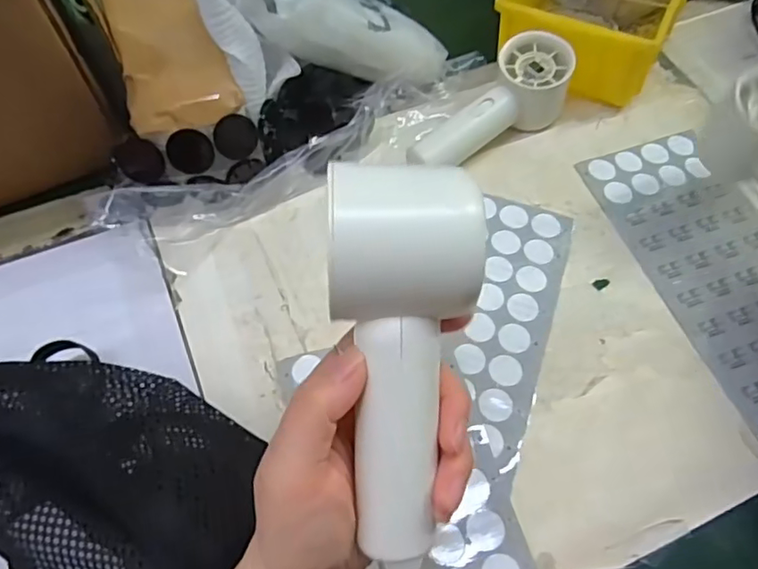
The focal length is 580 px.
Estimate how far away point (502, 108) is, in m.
0.419
